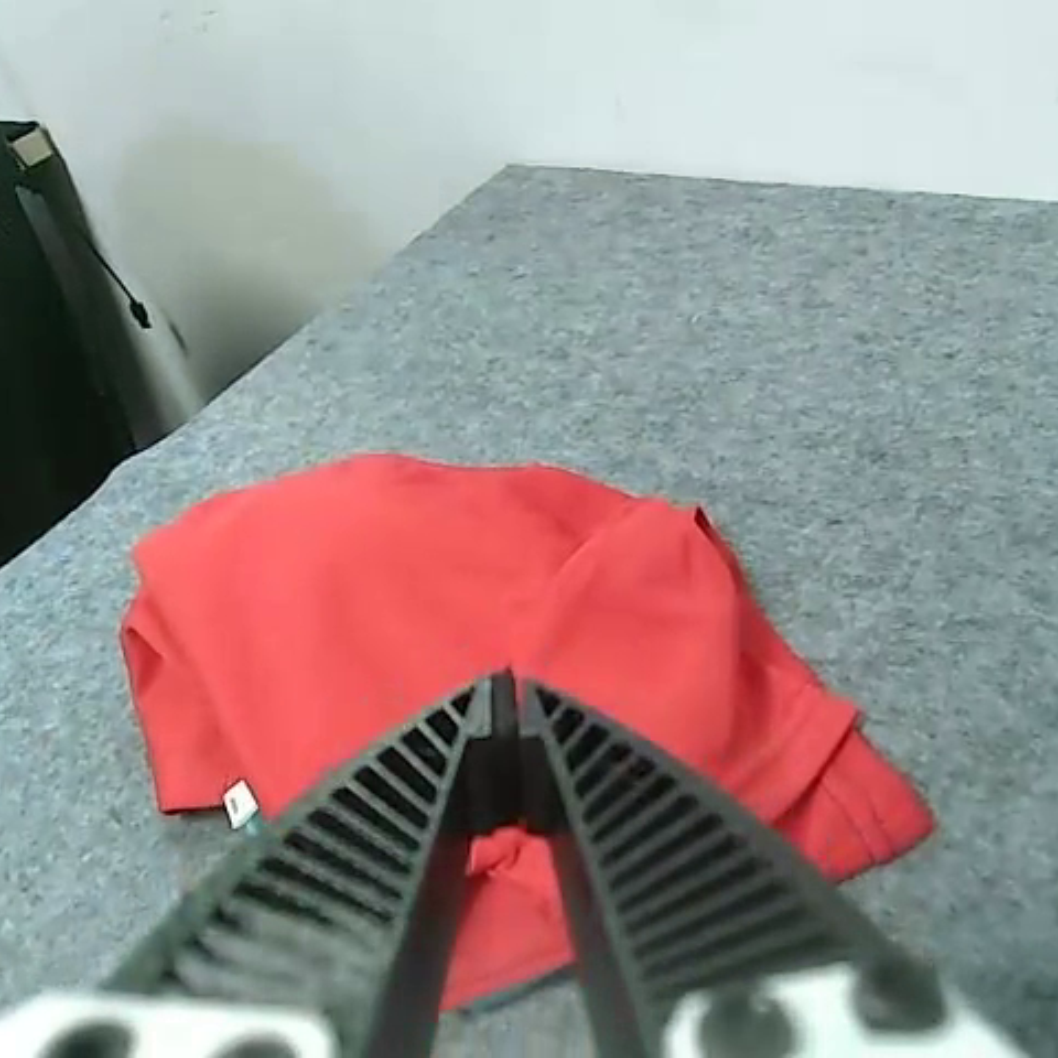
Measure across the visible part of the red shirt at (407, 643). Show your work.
Physical span ~ 23.2 cm
Endpoints: (127, 615), (822, 685)
Span in pixels = sqrt((822 - 127)**2 + (685 - 615)**2) = 699 px
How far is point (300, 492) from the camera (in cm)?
33.2
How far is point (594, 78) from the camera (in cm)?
55.5
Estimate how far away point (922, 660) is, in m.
0.295
